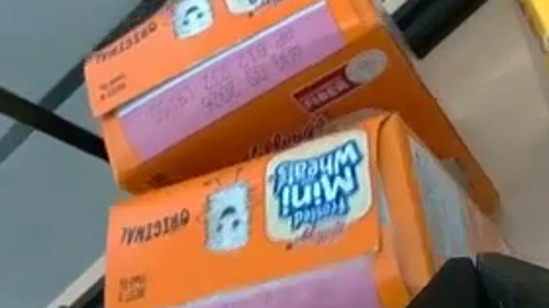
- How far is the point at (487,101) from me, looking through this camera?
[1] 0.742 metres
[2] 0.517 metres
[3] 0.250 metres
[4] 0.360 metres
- [3]
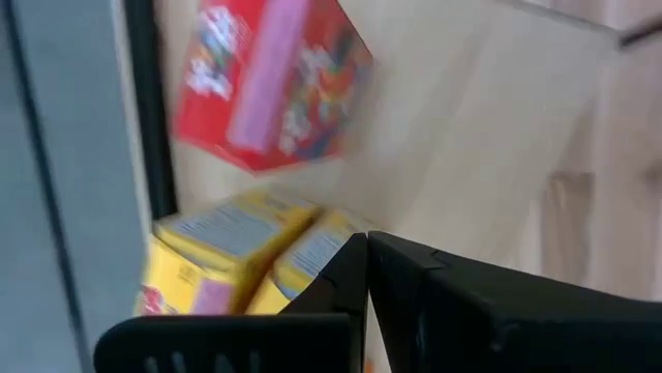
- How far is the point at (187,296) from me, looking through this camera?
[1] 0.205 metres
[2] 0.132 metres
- [2]
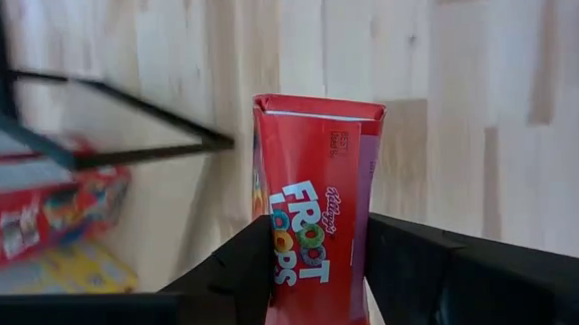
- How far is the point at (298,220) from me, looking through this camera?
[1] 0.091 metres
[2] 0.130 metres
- [1]
